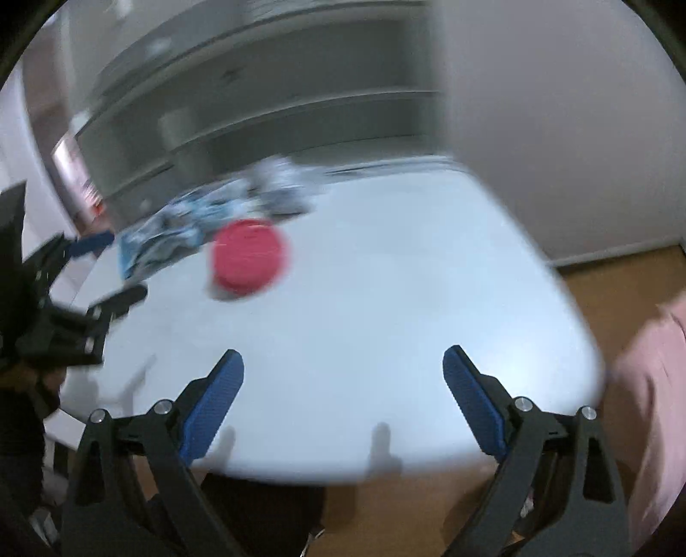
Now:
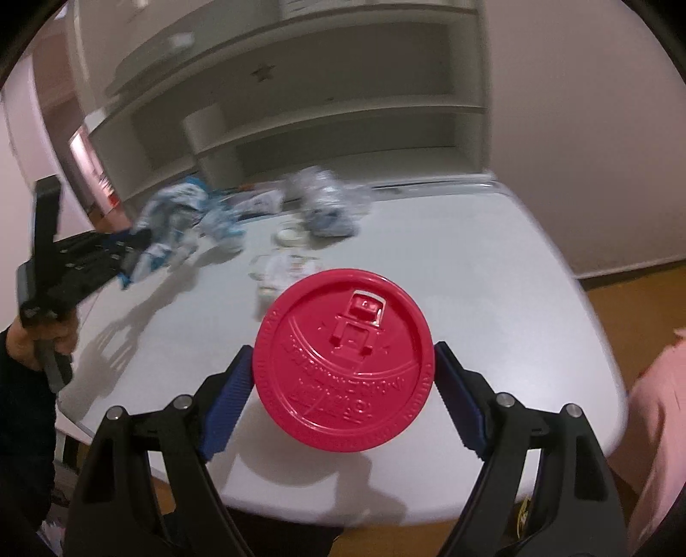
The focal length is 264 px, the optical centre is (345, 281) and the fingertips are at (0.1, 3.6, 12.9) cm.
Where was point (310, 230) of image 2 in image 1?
[268, 210]
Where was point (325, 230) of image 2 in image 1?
[277, 208]
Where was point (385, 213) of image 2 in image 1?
[341, 192]
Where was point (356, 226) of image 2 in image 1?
[310, 204]
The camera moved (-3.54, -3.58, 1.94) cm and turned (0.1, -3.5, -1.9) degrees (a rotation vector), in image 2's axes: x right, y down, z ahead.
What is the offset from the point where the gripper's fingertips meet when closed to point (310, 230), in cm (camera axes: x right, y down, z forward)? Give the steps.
Same point in image 1: (268, 210)
Lens distortion: too large to triangulate
Depth by eye ≈ 33.5 cm
Right of the camera ≈ -4.6 cm
Down from the camera ≈ -6.6 cm
From the fingertips = (right, down, depth) - fingertips = (-4.6, -6.6, 33.5) - (0.1, 3.6, 12.9) = (-4.7, -10.2, 20.6) cm
If I closed now, would that point be between the fingertips? no
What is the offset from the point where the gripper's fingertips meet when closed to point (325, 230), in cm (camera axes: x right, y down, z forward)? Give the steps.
Same point in image 1: (277, 208)
Lens distortion: too large to triangulate
Depth by eye ≈ 30.6 cm
Right of the camera = (x - centre x) × depth / focal length = (325 - 345) × 30.6 / 264 = -2.3 cm
Down from the camera = (y - centre y) × depth / focal length = (230 - 281) × 30.6 / 264 = -5.9 cm
From the fingertips = (right, down, depth) - fingertips = (-2.3, -5.9, 30.6) - (0.1, 3.6, 12.9) = (-2.4, -9.5, 17.7) cm
If I closed now, would that point be between the fingertips? no
